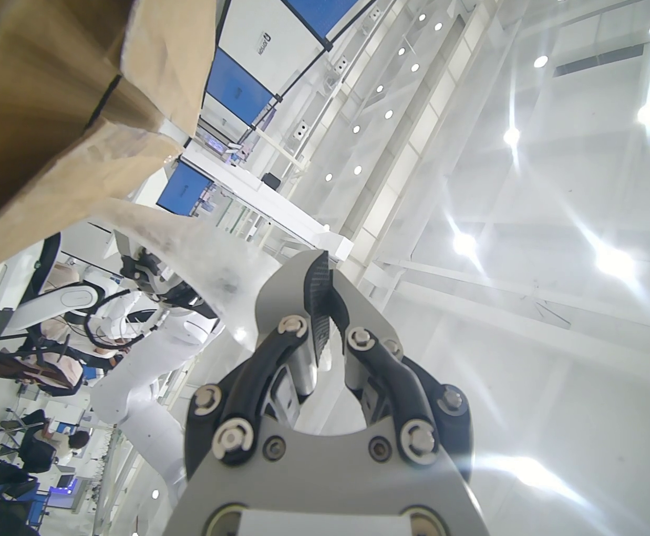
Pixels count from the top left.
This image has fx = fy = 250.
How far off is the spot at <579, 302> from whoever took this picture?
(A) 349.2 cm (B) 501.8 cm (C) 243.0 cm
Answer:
A
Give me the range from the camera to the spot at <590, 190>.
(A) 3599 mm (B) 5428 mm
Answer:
A
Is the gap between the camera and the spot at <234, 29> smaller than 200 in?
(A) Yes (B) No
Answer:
A
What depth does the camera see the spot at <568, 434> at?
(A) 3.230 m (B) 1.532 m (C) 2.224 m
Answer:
A
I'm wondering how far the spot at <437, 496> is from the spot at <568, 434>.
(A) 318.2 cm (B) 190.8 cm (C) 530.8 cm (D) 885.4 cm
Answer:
C
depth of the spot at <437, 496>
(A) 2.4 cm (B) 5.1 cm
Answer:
B
